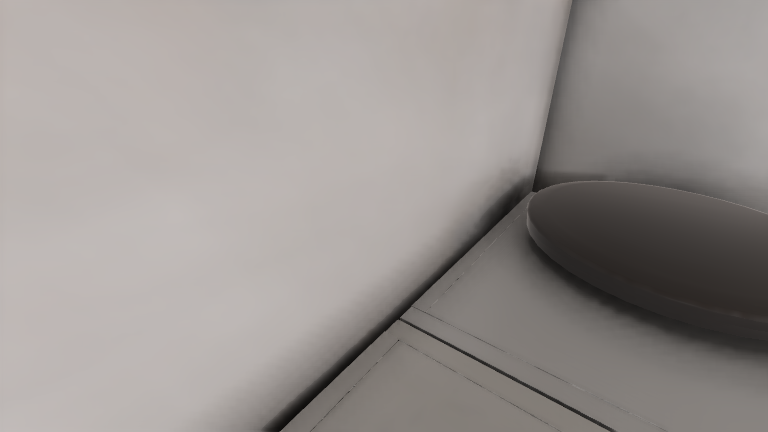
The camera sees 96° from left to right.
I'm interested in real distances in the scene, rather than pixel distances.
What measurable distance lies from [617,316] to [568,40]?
0.353 m

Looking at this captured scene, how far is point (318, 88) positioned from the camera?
0.490ft

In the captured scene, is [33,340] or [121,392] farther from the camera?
[121,392]

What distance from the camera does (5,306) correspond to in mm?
88

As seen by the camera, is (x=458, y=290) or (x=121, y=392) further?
(x=458, y=290)

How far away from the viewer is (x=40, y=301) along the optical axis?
0.094 meters

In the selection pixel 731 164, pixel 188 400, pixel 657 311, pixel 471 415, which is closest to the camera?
pixel 188 400

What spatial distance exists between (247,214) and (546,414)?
0.184 metres

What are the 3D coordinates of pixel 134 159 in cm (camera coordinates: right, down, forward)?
(-7.3, -1.7, 10.2)

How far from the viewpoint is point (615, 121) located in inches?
17.26

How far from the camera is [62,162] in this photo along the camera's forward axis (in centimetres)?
8.9

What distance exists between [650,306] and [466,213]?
15.5cm

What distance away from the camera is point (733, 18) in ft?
1.150

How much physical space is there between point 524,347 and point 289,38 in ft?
0.731

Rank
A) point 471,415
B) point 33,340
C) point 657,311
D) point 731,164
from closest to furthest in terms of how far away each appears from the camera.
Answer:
1. point 33,340
2. point 471,415
3. point 657,311
4. point 731,164

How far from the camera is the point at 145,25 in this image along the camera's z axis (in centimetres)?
9.5

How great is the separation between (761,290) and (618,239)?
8.7 cm

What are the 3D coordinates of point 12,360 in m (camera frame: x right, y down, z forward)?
(-0.099, 0.038, 0.092)

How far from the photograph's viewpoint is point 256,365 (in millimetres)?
165

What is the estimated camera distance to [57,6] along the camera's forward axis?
0.267 feet

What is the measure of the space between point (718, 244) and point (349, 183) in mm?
316

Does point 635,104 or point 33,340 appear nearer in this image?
point 33,340

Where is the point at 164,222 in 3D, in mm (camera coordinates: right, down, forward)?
(-72, 2, 114)
